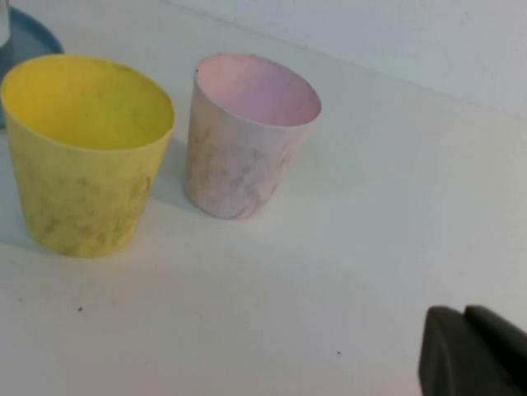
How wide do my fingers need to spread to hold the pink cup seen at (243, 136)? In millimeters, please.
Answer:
80 millimeters wide.
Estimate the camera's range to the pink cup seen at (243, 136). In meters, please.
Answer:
It's about 0.312 meters away.
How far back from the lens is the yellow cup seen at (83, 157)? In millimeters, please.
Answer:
Close to 244 millimeters.
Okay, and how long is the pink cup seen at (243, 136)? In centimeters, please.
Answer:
Around 12.0 centimeters, longest side.
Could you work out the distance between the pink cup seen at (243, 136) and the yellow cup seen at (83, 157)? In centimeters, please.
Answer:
Somewhere around 10.4 centimeters.
